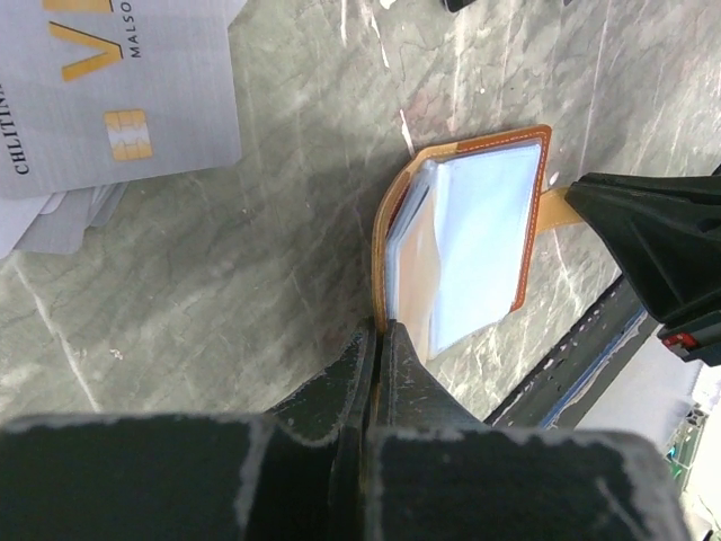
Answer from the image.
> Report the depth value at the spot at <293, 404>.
0.084 metres
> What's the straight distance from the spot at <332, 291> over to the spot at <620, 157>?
0.216 metres
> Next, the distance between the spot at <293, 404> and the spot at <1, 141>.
0.081 metres
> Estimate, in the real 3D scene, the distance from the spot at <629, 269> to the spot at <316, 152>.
0.167 metres
